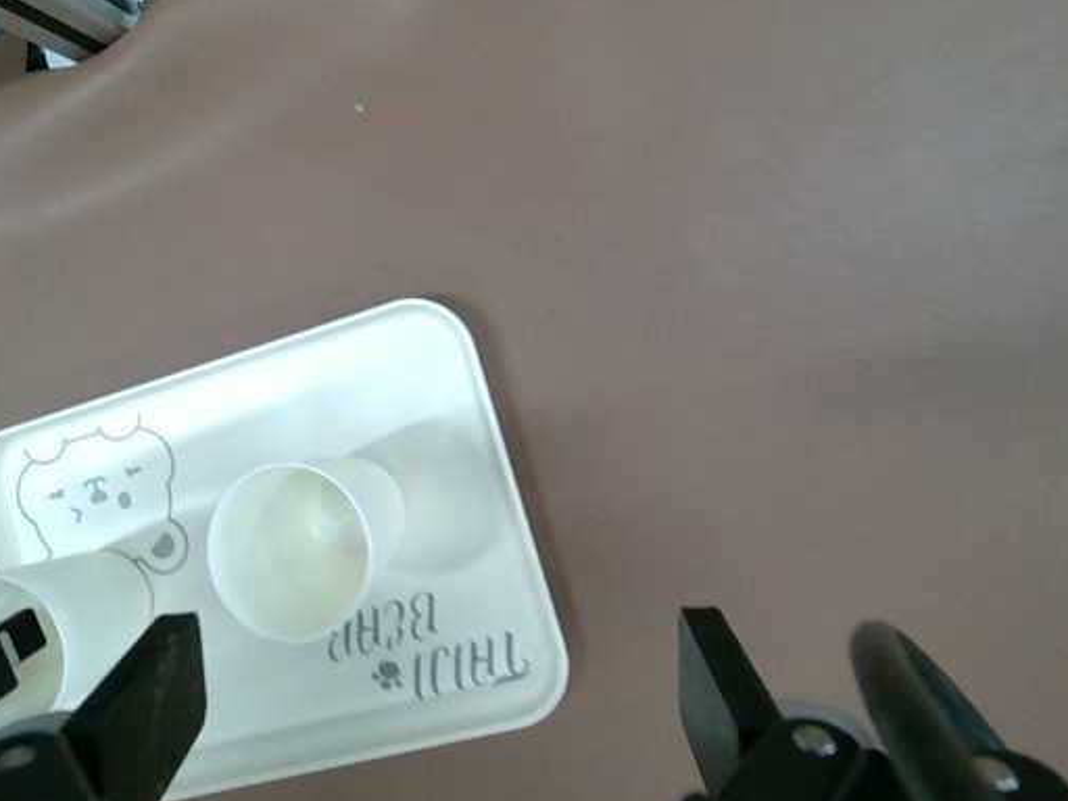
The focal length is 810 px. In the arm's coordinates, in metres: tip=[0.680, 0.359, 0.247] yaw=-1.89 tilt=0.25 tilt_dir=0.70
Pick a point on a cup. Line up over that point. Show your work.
Cup: pixel (305, 532)
Spot straight below the gripper: (574, 454)
Offset right in the image ≈ -0.143 m
Offset up in the image ≈ -0.044 m
Image right, in the arm's axes = (cos(yaw), sin(yaw)) = (cos(-1.89), sin(-1.89)) = (-0.314, -0.949)
Image up, in the arm's axes = (-sin(yaw), cos(yaw)) = (0.949, -0.314)
Move = offset right × image right + offset up × image up = -0.143 × (-0.314, -0.949) + (-0.044) × (0.949, -0.314) = (0.003, 0.150) m
Goal = tip + move = (0.680, 0.359) + (0.003, 0.150) = (0.683, 0.509) m
Distance to move = √(0.003² + 0.150²) = 0.150 m
Lined up before the move (within 0.02 m)? 0.150 ≥ 0.02, so no
